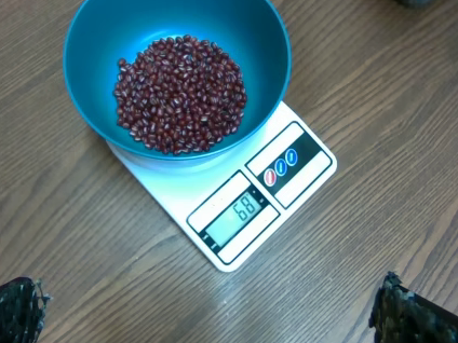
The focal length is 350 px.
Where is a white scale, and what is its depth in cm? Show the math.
Position in the image: (229, 194)
Endpoints: (167, 211), (287, 105)
Apparent size = sqrt((287 - 167)**2 + (211 - 105)**2) = 160 px
True size ~ 15.0 cm
Distance = focal length * true size / apparent size = 350 * 15.0 / 160 = 32.8 cm
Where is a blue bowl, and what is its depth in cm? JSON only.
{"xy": [138, 11], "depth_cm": 30.2}
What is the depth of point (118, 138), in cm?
28.2
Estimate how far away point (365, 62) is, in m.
0.379
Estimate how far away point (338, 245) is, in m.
0.325
